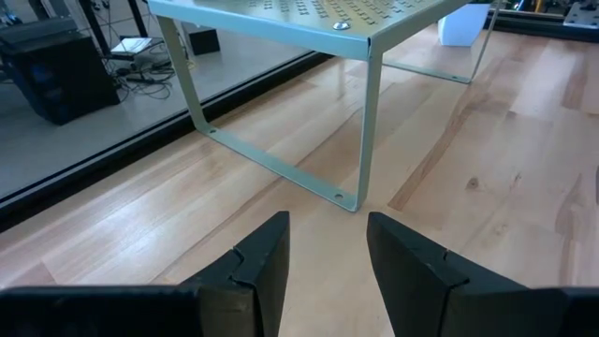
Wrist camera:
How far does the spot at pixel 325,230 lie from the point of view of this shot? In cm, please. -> 22.9 cm.
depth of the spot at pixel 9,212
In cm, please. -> I'd estimate 24.1 cm.
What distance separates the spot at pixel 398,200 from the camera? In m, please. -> Its depth is about 0.250 m.
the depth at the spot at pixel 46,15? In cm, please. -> It's about 237.8 cm away.
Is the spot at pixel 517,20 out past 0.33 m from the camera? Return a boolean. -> True
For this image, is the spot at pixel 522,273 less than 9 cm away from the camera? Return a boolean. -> False
